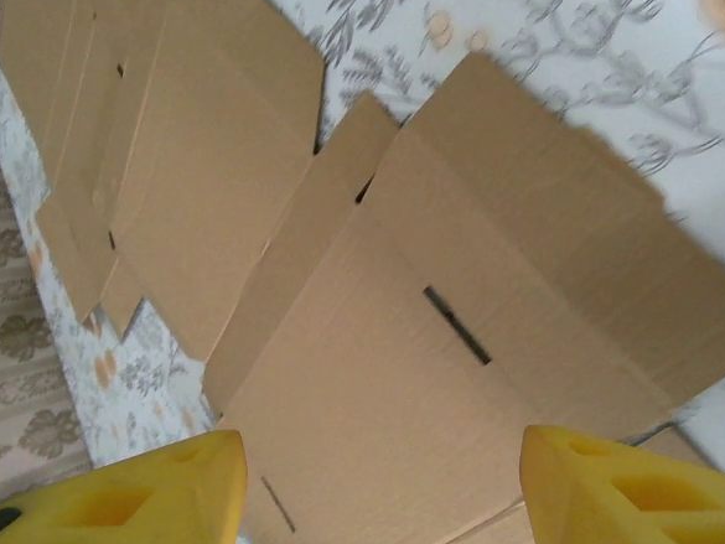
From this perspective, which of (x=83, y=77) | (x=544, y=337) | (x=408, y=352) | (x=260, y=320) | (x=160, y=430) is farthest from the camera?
(x=160, y=430)

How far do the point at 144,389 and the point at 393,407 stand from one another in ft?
1.041

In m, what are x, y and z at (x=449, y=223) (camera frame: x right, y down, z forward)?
(0.036, -0.020, 0.201)

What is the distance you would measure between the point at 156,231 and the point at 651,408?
33.5cm

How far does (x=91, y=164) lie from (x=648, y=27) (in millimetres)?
435

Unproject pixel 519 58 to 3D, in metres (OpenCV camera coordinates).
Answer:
(0.056, -0.076, 0.169)

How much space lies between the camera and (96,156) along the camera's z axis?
1.372ft

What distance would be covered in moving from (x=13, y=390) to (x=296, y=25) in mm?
682

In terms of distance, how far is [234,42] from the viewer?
0.905 ft

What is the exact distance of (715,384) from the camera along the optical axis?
0.479 feet

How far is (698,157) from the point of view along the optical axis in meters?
0.138

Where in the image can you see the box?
(474, 342)

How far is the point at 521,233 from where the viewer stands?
0.180 meters

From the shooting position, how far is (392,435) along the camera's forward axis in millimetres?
246

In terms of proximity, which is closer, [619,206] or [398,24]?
[619,206]

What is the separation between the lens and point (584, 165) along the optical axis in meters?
0.160

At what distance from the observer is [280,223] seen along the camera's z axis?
27.8cm

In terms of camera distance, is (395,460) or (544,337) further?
(395,460)
